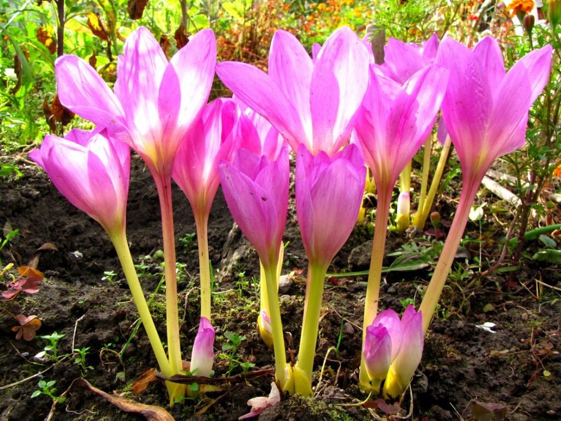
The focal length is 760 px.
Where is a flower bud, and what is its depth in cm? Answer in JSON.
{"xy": [377, 353], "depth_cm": 35.4}
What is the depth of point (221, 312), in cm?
46.3
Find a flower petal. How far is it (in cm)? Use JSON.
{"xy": [337, 89], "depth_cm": 33.3}
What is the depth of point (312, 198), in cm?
32.1
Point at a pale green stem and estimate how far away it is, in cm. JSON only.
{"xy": [169, 279], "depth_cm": 36.3}
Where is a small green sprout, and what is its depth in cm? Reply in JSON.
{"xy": [48, 391], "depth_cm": 38.3}
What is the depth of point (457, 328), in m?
0.473
